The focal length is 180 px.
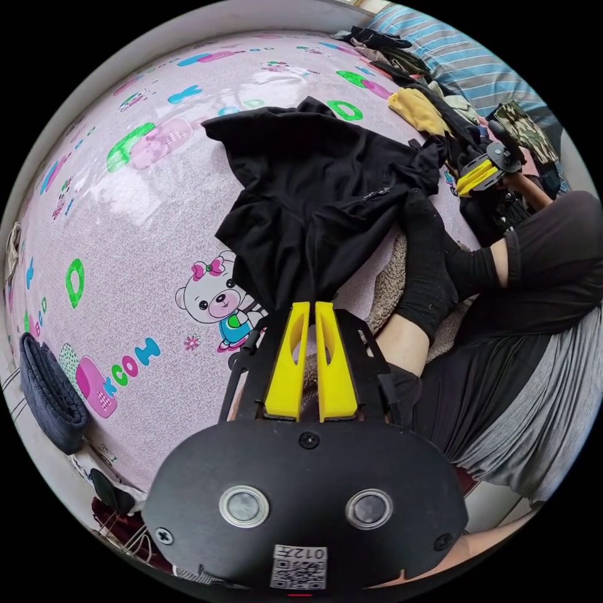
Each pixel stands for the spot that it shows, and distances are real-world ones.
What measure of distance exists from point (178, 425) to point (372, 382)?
1.216ft

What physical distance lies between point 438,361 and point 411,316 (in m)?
0.150

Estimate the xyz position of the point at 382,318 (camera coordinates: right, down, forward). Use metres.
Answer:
(0.118, 0.018, 0.249)

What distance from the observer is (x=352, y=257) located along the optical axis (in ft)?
0.814

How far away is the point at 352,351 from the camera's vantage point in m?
0.086

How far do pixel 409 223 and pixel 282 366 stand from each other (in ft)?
1.098

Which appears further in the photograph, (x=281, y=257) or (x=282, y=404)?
(x=281, y=257)

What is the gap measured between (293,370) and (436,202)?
1.756 feet

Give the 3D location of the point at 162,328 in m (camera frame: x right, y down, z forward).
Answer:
(-0.225, 0.035, 0.228)

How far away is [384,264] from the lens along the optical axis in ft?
1.004

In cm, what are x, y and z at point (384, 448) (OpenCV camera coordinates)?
(2.6, 4.6, 4.2)

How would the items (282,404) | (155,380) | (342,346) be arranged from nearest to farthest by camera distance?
(282,404) < (342,346) < (155,380)

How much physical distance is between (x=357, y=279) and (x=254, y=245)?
0.587 ft

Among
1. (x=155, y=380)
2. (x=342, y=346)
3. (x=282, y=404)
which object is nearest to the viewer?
(x=282, y=404)

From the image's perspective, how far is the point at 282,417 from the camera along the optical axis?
6.1 cm

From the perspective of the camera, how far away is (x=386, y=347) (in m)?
0.243

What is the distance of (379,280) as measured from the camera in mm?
289

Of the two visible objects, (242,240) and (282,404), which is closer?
(282,404)

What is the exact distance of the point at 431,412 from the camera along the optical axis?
0.676 ft

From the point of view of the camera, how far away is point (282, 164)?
0.814ft

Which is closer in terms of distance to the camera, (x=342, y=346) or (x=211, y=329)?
(x=342, y=346)

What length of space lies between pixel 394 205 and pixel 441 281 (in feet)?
0.515

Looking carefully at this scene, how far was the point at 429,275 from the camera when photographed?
0.824ft
